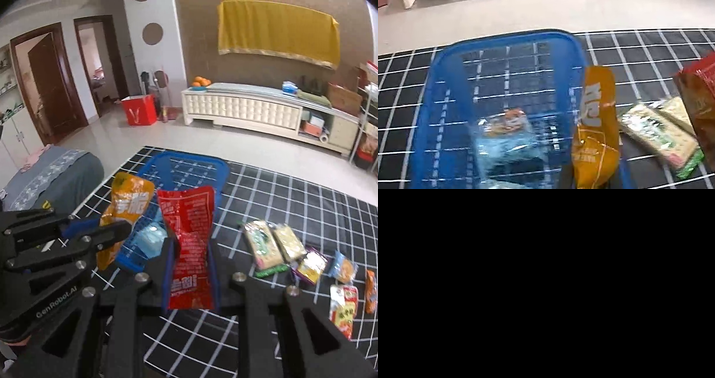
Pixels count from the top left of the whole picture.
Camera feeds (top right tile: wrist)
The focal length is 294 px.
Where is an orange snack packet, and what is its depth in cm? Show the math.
Position in the image: (594, 156)
Edges: (574, 176), (612, 176)
Size in the image = 612 - 574 = 38 px
True size ≈ 1.4 cm
Depth = focal length * true size / size in the image = 294 * 1.4 / 38 = 10.8 cm
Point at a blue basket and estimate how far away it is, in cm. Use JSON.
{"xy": [451, 119], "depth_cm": 31.4}
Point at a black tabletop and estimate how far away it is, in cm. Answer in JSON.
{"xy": [680, 57], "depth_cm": 52.8}
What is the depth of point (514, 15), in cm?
140.5
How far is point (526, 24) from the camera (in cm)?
134.9
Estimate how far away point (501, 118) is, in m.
0.37
